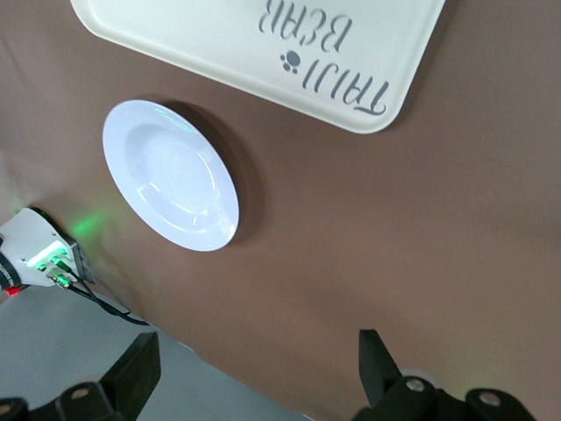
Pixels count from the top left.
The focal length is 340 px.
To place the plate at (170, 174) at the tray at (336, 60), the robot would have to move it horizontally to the right in the image.
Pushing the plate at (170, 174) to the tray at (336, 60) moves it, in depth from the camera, closer
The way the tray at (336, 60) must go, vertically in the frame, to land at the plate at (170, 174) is down.
